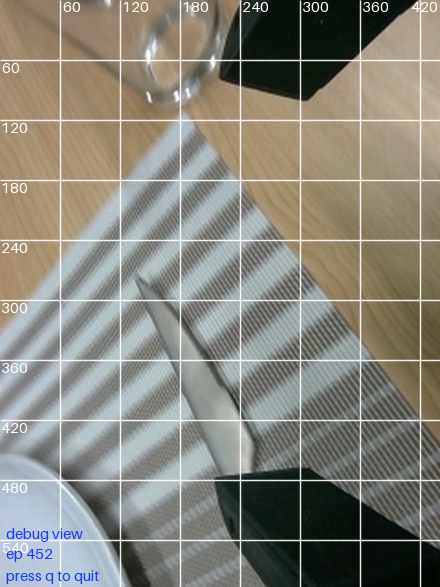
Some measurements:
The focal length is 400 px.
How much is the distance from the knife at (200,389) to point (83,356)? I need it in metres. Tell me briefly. Looks like 0.086 meters.
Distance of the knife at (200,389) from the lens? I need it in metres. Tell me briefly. 0.171 meters or so.
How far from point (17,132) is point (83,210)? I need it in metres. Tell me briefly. Looks like 0.105 meters.
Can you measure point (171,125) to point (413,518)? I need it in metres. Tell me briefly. About 0.203 meters apart.
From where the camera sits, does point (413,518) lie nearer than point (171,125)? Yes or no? yes
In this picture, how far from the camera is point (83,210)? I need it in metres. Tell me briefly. 0.241 meters.
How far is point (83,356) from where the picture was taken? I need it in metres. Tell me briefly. Depth: 0.223 meters.
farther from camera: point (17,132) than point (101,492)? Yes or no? yes
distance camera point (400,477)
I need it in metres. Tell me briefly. About 0.131 meters.
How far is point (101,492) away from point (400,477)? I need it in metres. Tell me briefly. Roughly 0.148 meters.
